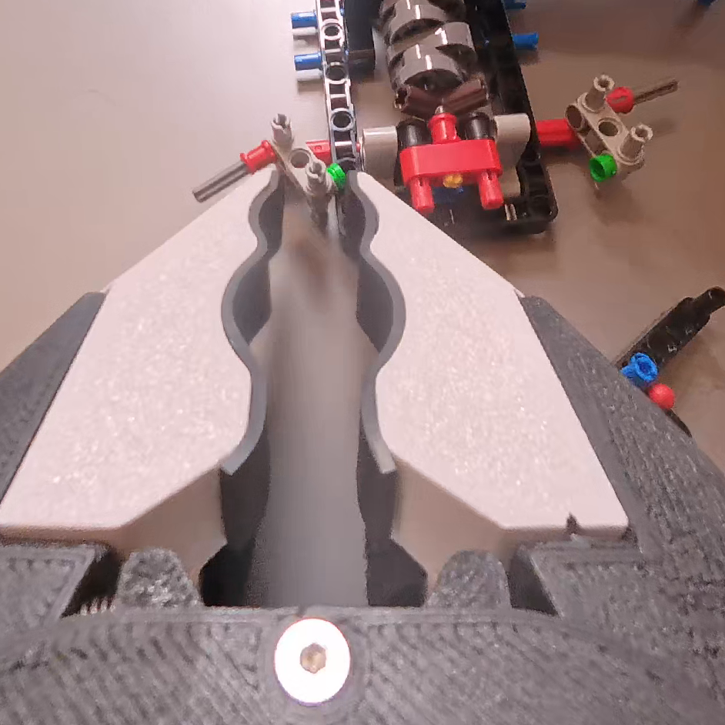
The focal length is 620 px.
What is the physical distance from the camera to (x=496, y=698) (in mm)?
55

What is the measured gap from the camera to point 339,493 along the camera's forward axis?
0.15m

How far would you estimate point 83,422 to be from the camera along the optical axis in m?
0.07

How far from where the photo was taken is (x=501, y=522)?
7.0cm

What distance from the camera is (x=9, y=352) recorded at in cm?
15.7

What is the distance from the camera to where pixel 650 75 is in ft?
0.59

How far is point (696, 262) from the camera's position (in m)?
0.17

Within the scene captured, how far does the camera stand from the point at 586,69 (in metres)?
0.18

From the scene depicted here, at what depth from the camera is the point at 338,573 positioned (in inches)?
6.00

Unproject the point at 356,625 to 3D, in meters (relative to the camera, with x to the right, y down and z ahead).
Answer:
(-0.001, 0.021, 0.058)

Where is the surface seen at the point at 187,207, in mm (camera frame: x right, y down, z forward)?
(-50, -45, 167)
